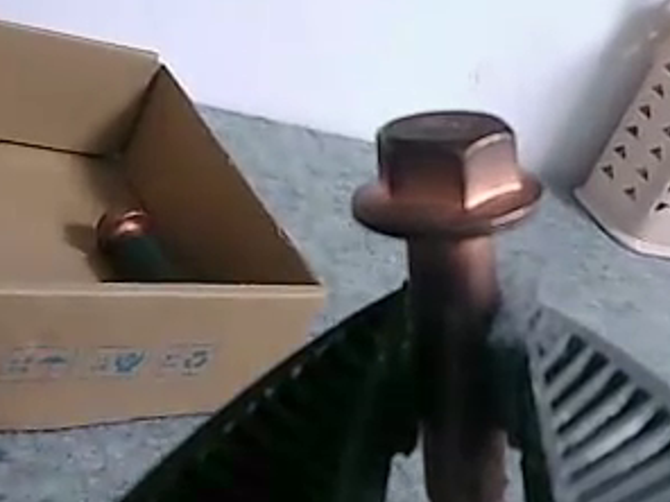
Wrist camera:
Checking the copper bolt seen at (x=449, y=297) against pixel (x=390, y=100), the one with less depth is the copper bolt seen at (x=449, y=297).
